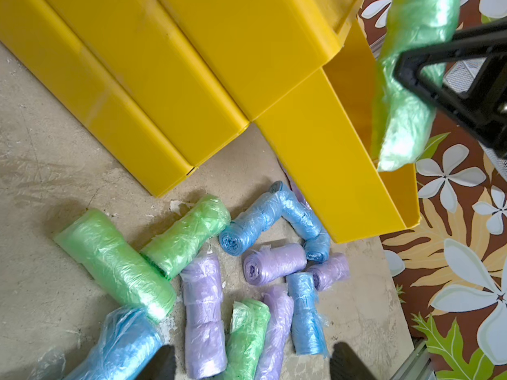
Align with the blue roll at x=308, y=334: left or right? Right.
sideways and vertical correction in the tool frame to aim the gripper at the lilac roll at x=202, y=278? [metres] Left: 0.055 metres, down: 0.095 metres.
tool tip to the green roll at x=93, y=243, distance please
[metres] 0.175 metres.
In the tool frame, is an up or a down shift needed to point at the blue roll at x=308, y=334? Down.
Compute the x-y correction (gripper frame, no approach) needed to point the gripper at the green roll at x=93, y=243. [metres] Left: 0.128 metres, down: 0.033 metres.
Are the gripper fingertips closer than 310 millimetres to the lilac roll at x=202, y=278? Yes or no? Yes.
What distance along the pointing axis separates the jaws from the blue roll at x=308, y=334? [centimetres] 18.5 centimetres.
